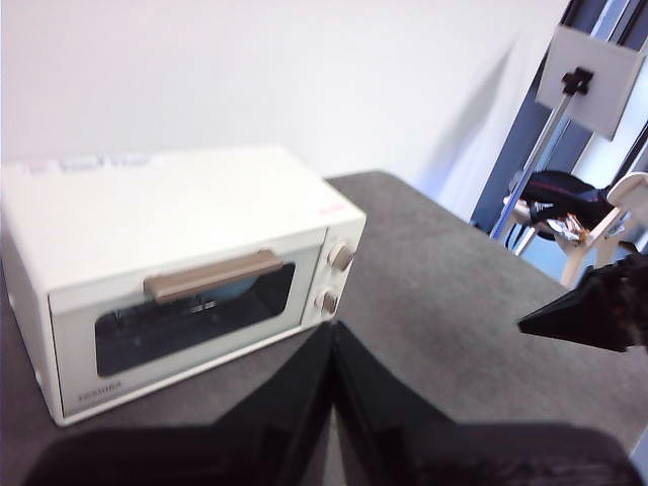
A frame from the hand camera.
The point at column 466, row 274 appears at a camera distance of 35.3 inches.
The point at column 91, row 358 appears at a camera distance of 17.2 inches.
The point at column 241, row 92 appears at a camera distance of 32.6 inches.
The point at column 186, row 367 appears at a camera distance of 21.0 inches.
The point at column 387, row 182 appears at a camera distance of 45.3 inches.
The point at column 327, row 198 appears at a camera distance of 22.6 inches.
